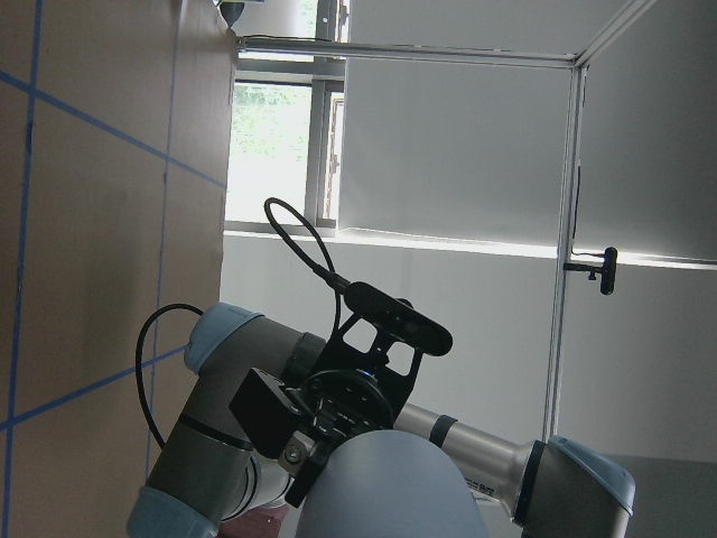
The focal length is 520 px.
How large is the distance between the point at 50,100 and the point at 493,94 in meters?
2.177

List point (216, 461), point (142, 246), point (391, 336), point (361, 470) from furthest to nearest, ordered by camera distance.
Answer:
point (142, 246) > point (216, 461) > point (391, 336) > point (361, 470)

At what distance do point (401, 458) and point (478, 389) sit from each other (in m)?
2.411

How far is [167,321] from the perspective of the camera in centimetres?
107.5

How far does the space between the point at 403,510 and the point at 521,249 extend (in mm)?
2435

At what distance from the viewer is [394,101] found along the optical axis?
2.507 meters

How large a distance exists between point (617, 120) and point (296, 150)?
1.595 meters

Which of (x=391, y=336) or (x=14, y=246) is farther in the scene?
(x=14, y=246)

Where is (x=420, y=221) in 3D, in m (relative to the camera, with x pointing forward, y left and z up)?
(2.533, -0.302, 0.243)

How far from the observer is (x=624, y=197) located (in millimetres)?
2468

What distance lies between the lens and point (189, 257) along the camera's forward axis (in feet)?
3.840

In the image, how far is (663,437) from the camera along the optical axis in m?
2.507

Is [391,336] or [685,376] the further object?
[685,376]

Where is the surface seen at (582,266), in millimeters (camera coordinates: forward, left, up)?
(1321, -567, 13)

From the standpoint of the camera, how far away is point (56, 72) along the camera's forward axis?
25.70 inches

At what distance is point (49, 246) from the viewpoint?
67.2cm

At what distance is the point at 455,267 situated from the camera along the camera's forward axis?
8.190 ft

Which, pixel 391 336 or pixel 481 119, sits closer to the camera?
pixel 391 336

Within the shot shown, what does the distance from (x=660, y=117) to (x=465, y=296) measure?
1242 millimetres

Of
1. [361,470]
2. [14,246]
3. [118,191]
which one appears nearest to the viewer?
[361,470]

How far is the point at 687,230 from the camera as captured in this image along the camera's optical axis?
8.081 ft

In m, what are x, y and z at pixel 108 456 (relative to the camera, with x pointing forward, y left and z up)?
(0.867, 0.418, -0.310)

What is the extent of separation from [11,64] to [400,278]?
204.6cm
